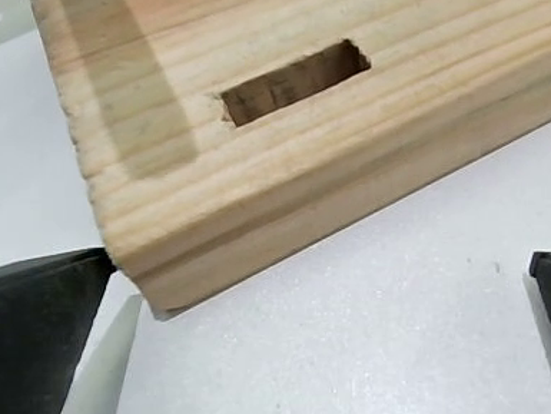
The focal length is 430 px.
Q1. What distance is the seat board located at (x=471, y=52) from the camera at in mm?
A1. 102

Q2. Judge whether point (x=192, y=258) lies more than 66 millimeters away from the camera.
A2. yes

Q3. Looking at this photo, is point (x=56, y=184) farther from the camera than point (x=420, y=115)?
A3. yes

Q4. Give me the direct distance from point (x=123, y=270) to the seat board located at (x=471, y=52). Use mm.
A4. 93

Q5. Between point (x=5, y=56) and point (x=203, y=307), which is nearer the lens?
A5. point (x=203, y=307)

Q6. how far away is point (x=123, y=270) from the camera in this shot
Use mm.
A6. 92

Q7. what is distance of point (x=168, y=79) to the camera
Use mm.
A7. 117

